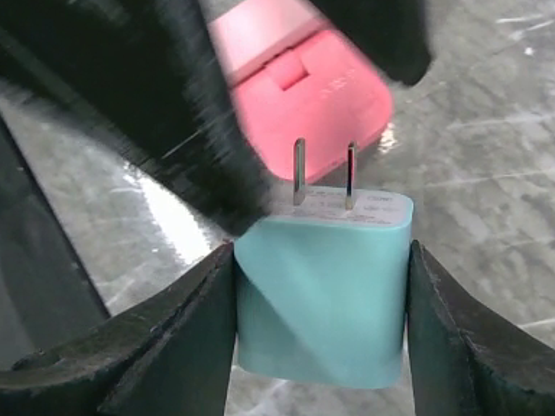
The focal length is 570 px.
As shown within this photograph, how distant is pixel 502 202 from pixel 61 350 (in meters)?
0.243

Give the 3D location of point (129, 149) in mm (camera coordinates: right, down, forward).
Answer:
(-24, -10, 96)

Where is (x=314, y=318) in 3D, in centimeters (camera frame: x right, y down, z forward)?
(0.9, 2.5, 13.2)

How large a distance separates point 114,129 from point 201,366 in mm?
46

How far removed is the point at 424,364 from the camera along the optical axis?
0.105 m

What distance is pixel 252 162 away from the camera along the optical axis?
0.298 ft

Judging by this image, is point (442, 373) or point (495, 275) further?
point (495, 275)

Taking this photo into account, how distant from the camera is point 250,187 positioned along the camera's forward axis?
0.092m

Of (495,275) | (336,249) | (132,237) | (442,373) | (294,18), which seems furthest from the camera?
(132,237)

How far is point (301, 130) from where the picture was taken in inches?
10.04

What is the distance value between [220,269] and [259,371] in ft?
0.106

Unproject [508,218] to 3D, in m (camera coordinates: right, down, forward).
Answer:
(0.117, 0.006, 0.280)

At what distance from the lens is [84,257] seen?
11.89 inches

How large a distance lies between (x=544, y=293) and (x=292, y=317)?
0.194 meters

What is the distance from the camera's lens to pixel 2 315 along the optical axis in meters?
0.300

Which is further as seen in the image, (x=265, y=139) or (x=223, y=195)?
(x=265, y=139)

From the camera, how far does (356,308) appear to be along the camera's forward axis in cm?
12.9

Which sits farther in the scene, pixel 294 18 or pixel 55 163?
pixel 55 163

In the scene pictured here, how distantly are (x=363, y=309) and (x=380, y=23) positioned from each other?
0.234 ft

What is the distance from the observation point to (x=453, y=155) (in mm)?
285

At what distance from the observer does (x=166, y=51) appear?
79mm

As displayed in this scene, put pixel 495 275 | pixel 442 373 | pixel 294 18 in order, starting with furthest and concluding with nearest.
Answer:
pixel 495 275 > pixel 294 18 > pixel 442 373

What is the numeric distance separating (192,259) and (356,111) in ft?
0.369
